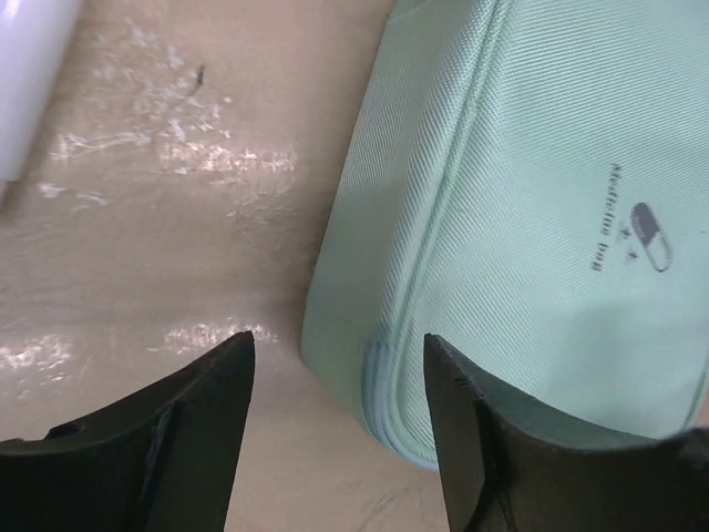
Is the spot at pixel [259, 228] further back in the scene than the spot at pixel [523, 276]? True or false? true
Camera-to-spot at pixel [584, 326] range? 21.3 cm
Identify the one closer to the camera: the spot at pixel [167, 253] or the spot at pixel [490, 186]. the spot at pixel [490, 186]
